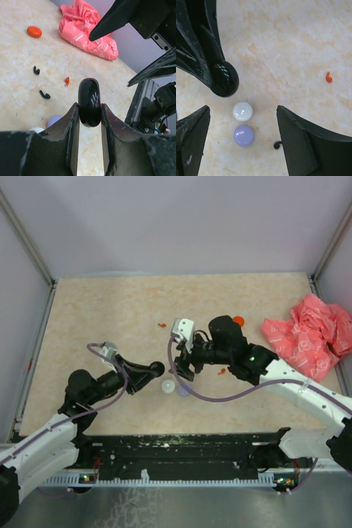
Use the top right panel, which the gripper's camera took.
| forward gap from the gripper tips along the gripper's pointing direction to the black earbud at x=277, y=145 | 0.04 m. |
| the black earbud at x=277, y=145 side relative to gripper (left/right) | Right. |
